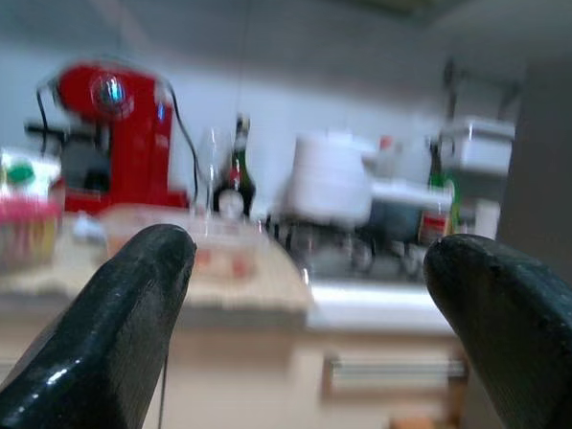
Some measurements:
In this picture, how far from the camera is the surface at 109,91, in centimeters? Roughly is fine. 69 cm
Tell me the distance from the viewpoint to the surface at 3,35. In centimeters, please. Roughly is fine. 84 cm
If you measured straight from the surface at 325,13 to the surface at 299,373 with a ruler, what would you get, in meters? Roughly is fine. 0.86 m
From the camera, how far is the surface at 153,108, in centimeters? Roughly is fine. 72 cm
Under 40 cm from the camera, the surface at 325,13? nope
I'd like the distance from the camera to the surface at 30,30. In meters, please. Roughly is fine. 0.85 m
